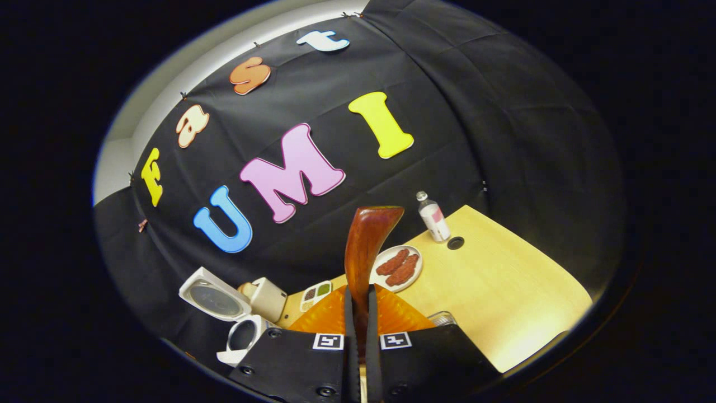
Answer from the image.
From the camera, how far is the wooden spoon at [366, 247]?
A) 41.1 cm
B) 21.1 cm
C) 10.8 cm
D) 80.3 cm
C) 10.8 cm
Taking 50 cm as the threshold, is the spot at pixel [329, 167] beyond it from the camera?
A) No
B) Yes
B) Yes
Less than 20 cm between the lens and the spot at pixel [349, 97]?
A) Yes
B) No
B) No
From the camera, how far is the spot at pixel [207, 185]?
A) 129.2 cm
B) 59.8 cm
B) 59.8 cm
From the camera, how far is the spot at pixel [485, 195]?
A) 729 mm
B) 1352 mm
A) 729 mm
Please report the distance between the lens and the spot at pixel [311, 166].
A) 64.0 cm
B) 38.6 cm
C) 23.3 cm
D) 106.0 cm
A) 64.0 cm
